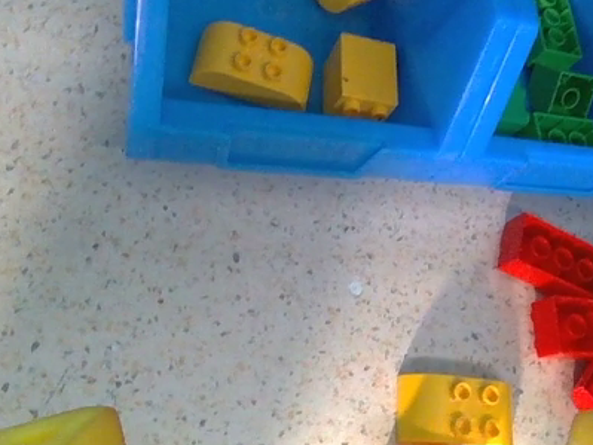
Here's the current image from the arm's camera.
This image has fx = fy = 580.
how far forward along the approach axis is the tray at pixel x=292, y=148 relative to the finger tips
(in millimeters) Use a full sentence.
The gripper's remaining advance to be level with the tray at pixel x=292, y=148 is 181 millimeters.
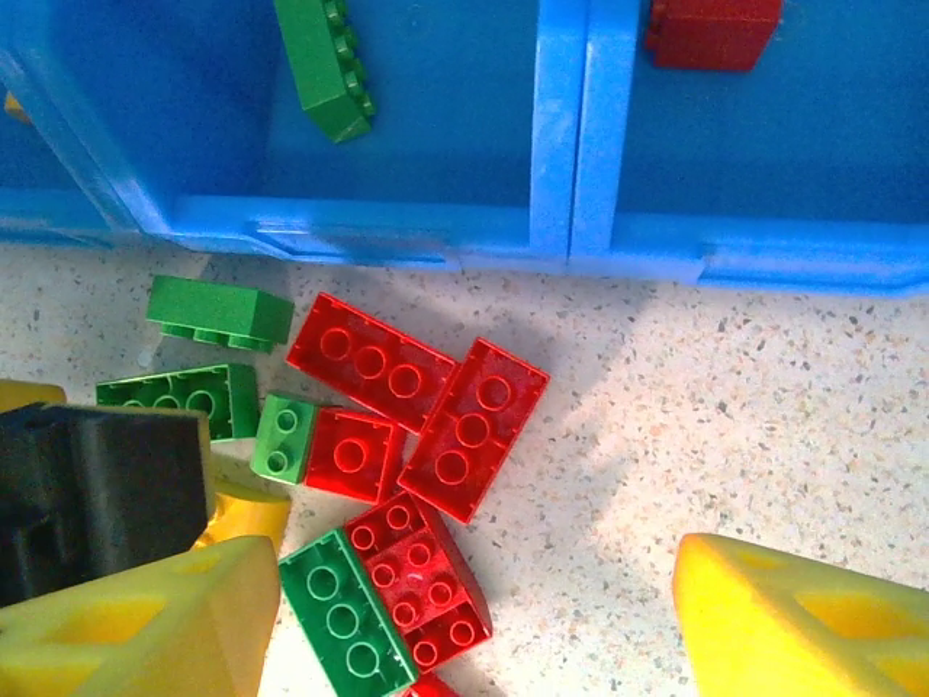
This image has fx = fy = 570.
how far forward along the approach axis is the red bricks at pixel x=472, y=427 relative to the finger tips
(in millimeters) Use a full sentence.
The gripper's remaining advance to be level with the red bricks at pixel x=472, y=427 is 113 millimeters.
